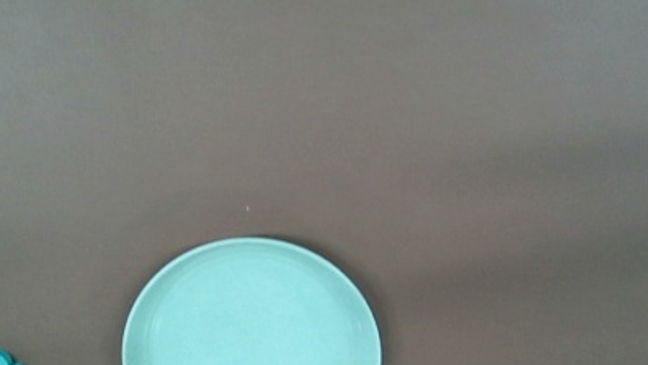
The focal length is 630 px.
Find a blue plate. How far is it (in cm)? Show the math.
Location: (253, 343)
Edge pixels: (123, 355), (381, 355)
Span in pixels = 381 - 123 = 258 px
Actual span ≈ 19.8 cm
Depth = focal length · actual span / span in pixels = 630 · 19.8 / 258 = 48.3 cm
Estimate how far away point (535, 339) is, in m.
0.51
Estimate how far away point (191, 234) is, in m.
0.47
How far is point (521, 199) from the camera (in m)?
0.47
